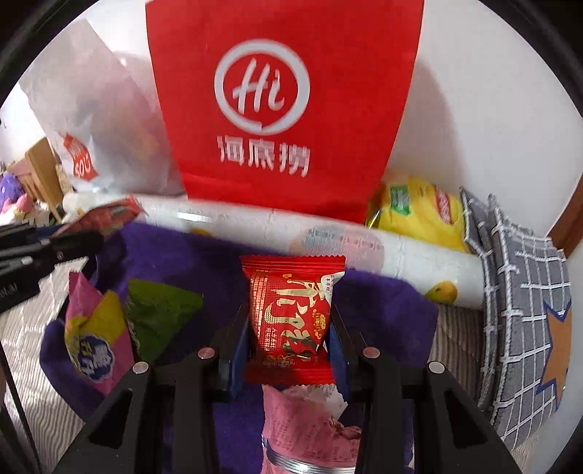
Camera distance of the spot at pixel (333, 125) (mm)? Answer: 150mm
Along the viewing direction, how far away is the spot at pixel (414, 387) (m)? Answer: 0.061m
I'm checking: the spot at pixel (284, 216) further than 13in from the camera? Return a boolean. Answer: False
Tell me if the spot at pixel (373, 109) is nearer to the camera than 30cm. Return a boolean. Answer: True
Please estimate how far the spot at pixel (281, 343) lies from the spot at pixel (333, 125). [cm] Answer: 15.4cm
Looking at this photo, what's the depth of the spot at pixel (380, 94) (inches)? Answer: 4.6in
